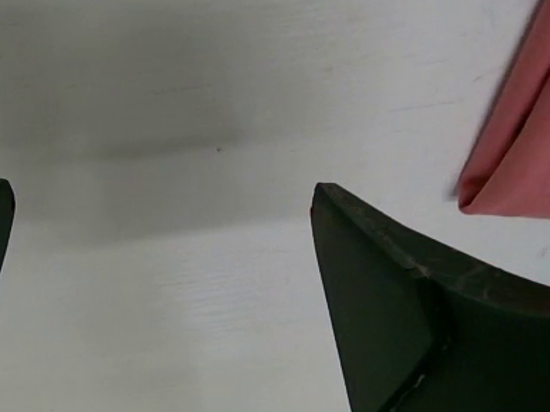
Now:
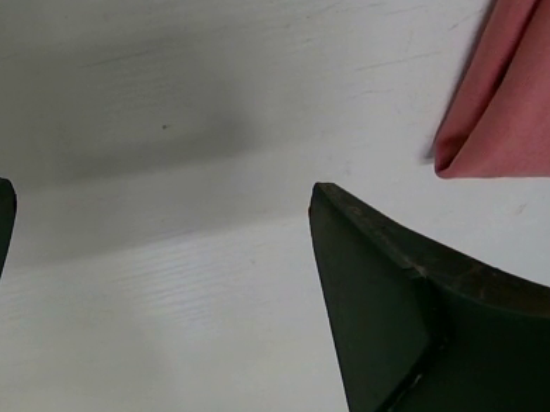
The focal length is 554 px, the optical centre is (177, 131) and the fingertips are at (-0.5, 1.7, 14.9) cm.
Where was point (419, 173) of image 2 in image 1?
[444, 208]
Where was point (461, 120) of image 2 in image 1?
[483, 162]
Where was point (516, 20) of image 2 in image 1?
[535, 76]
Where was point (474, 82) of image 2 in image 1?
[496, 129]
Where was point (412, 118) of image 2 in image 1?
[438, 158]
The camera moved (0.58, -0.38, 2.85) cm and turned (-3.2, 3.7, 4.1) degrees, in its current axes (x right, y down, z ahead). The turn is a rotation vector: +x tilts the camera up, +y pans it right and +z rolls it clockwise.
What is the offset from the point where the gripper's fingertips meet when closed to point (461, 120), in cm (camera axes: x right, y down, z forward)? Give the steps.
Same point in image 1: (483, 162)
Lens distortion: small
Without the rotation = (483, 162) rotated by (3.2, -3.7, -4.1) degrees = (438, 111)
Parallax in x = 438 - 461 = -23 px
Pixels from centre = 438 - 177 = 261 px
Depth = (focal length * move right - pixels from centre * move ahead) / parallax = (554 * 0.58 - 261 * 2.85) / (-23) = (321.32 - 743.85) / (-23) = -422.53 / (-23) = 18.4 cm
Right of the camera = (x - centre x) * depth / focal length = (461 - 177) * 18.4 / 554 = 9.4 cm
Down from the camera = (y - centre y) * depth / focal length = (120 - 131) * 18.4 / 554 = -0.4 cm
From the fingertips = (right, down, depth) - fingertips = (9.4, -0.4, 18.4) - (-0.5, 1.7, 14.9) = (9.9, -2.1, 3.5) cm
Between the fingers? no
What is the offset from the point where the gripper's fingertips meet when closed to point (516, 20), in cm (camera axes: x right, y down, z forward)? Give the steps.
Same point in image 1: (535, 76)
Lens distortion: small
Without the rotation = (535, 76) rotated by (3.2, -3.7, -4.1) degrees = (483, 24)
Parallax in x = 483 - 516 = -33 px
Pixels from centre = 483 - 177 = 306 px
Depth = (focal length * move right - pixels from centre * move ahead) / parallax = (554 * 0.58 - 306 * 2.85) / (-33) = (321.32 - 872.1) / (-33) = -550.78 / (-33) = 16.7 cm
Right of the camera: about 10.4 cm
Down from the camera: about -3.4 cm
From the fingertips = (right, down, depth) - fingertips = (10.4, -3.4, 16.7) - (-0.5, 1.7, 14.9) = (10.9, -5.1, 1.8) cm
Between the fingers? no
